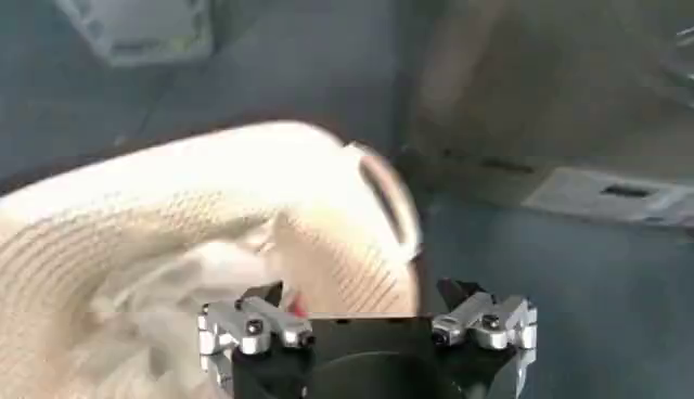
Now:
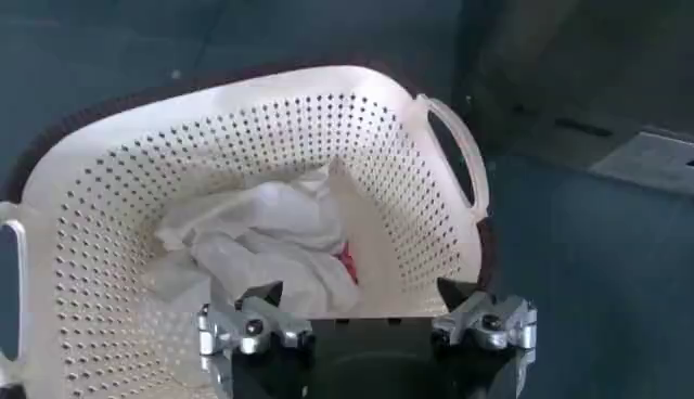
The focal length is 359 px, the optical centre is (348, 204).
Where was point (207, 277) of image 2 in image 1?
[146, 346]
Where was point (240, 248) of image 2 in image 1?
[181, 311]
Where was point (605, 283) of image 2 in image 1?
[552, 311]
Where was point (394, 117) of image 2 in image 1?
[327, 167]
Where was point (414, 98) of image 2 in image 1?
[345, 146]
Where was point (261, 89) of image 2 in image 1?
[199, 148]
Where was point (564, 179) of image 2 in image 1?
[501, 215]
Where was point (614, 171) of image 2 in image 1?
[544, 204]
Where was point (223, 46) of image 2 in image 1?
[168, 111]
